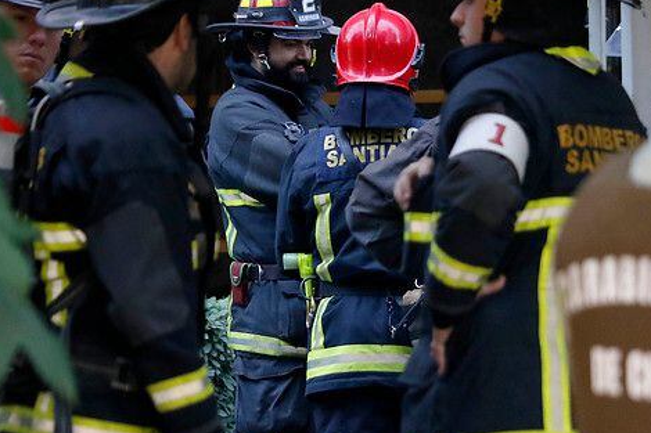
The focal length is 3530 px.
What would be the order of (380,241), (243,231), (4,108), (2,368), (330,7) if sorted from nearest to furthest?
(2,368), (4,108), (380,241), (243,231), (330,7)

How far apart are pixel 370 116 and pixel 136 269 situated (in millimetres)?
5182

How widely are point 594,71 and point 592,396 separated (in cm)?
324

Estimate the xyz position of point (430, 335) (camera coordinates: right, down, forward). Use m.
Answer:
(0.23, 0.27, 7.88)

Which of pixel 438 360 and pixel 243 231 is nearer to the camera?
pixel 438 360

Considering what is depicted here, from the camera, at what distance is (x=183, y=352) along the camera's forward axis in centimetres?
706

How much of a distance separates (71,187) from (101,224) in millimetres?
135

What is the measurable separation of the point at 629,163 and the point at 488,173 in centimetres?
247

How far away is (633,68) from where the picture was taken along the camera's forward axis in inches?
443

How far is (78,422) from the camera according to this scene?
7.19 meters

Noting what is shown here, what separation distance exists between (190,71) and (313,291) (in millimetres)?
4515

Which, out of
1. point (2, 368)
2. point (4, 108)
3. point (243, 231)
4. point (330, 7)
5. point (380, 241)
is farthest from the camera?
point (330, 7)

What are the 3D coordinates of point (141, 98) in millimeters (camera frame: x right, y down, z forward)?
(-389, -249, 7473)

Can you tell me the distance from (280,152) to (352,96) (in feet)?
2.96

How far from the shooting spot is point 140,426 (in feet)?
23.9

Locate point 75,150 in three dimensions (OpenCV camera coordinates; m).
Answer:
(-0.51, -0.14, 7.18)

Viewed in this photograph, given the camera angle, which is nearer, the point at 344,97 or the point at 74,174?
the point at 74,174

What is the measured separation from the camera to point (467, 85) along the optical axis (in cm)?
790

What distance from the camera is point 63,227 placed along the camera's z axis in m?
7.24

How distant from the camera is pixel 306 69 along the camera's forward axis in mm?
14120

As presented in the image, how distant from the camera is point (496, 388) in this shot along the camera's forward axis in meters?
7.58

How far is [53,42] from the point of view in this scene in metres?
10.8

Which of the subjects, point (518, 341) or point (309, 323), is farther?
point (309, 323)
